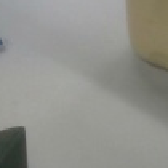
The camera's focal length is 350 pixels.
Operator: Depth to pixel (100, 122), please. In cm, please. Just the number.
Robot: 19.8
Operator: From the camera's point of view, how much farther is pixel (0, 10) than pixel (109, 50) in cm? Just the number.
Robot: 4.7
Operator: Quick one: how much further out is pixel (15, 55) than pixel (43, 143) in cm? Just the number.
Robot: 5.5
